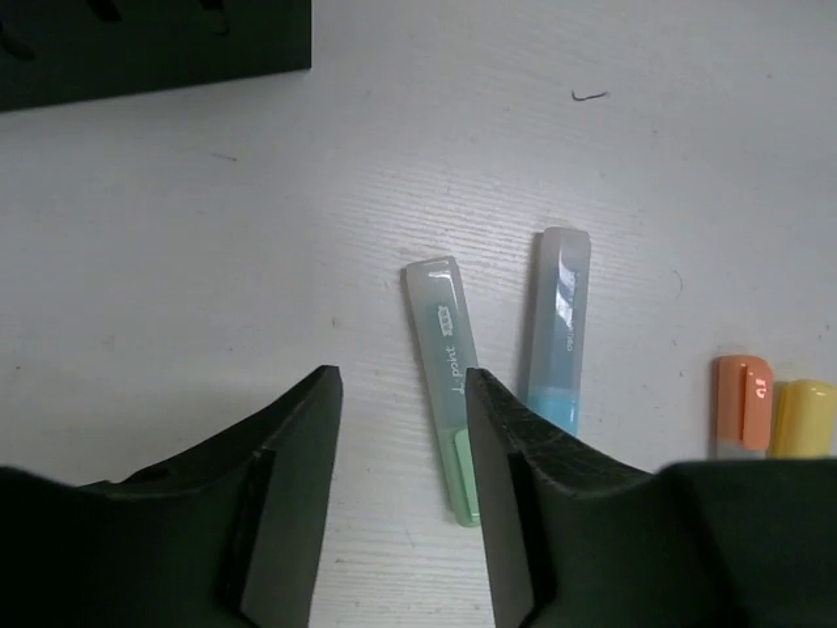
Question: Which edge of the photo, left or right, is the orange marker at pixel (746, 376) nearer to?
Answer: right

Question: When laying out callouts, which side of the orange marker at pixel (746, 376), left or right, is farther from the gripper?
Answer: right

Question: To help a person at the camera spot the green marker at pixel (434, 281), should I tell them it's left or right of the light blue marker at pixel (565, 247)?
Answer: left

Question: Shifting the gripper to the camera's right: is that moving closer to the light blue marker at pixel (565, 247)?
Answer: yes

